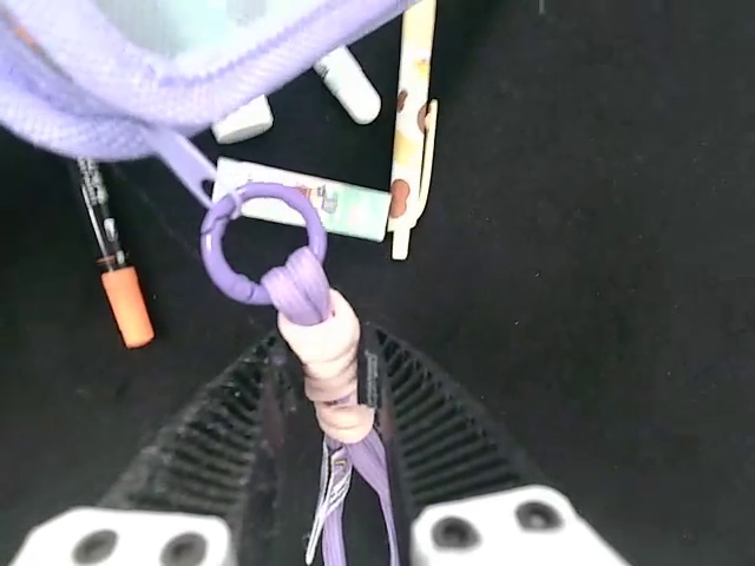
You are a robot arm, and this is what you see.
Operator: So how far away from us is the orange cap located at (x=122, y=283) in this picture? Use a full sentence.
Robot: Relative to the camera, the orange cap located at (x=122, y=283) sits at a depth of 178 millimetres.
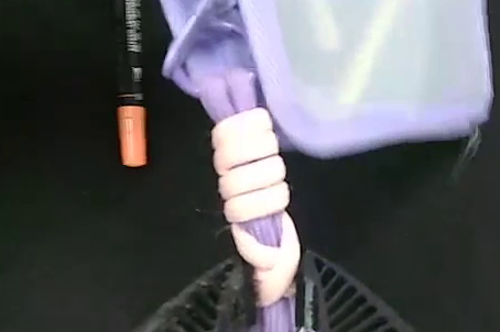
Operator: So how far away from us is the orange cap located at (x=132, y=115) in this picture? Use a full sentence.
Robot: Relative to the camera, the orange cap located at (x=132, y=115) sits at a depth of 216 millimetres.
